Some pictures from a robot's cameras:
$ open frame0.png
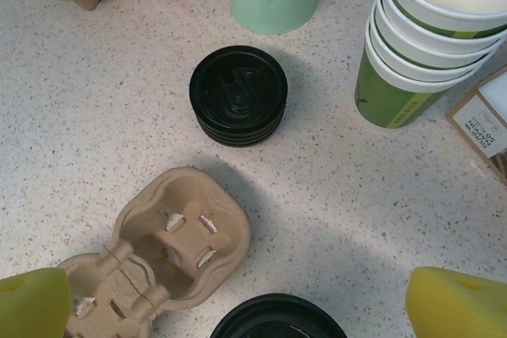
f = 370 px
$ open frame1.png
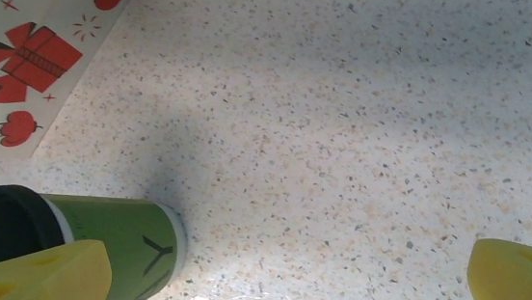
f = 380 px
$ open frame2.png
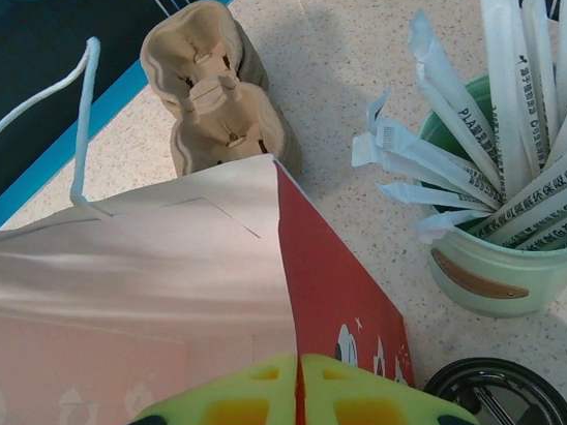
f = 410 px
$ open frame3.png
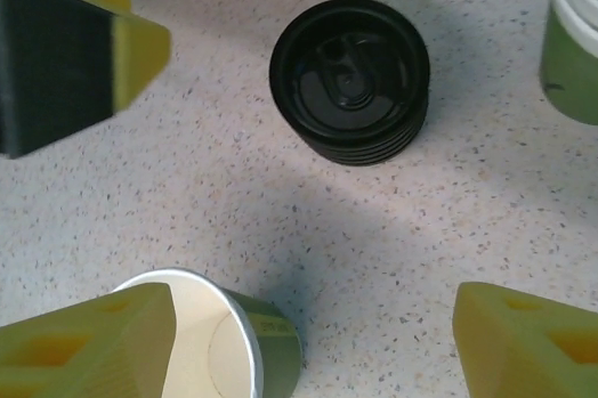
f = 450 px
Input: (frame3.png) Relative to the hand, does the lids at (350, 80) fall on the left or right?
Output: right
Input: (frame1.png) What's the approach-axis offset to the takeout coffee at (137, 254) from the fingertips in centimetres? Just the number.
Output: 8.7
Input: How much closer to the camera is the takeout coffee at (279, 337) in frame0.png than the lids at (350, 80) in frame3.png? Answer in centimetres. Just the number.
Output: 7.3
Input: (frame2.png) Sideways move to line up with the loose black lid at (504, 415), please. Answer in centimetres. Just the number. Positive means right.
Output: +13.0
